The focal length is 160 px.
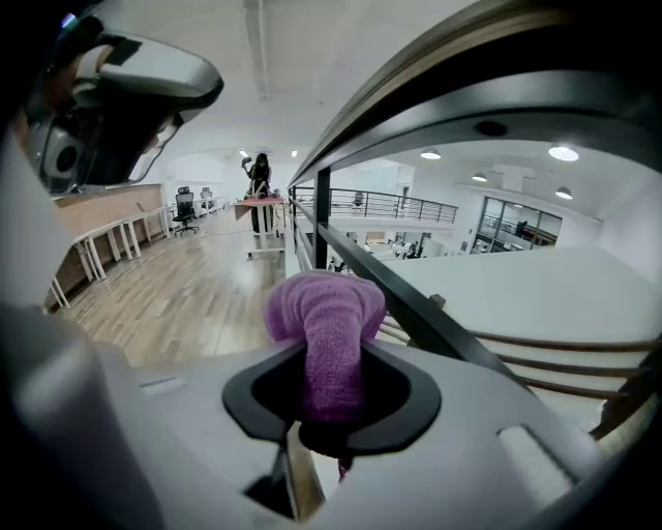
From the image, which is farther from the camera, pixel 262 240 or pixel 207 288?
pixel 262 240

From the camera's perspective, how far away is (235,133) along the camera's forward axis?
2878 mm

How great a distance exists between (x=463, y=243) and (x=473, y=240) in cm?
49.5

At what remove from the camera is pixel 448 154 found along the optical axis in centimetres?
466.3

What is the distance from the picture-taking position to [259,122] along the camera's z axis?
114.47 inches

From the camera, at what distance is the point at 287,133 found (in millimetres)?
3292

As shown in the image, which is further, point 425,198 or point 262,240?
point 425,198

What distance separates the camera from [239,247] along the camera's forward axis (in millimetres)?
2386

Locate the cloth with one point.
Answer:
(326, 317)

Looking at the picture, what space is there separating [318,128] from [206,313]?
4634 millimetres

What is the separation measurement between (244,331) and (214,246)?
2.194 meters

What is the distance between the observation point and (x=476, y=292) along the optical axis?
3.818ft

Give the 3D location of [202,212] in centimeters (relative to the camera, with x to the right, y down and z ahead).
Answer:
(-511.0, -181.3, 480.4)

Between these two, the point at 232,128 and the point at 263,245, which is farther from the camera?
the point at 232,128

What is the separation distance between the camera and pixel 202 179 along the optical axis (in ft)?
14.646

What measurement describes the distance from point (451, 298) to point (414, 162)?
531.7 cm

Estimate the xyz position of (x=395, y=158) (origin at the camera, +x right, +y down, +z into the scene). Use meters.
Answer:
(2.033, -3.371, 4.484)

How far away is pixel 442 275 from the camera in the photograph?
1.562m
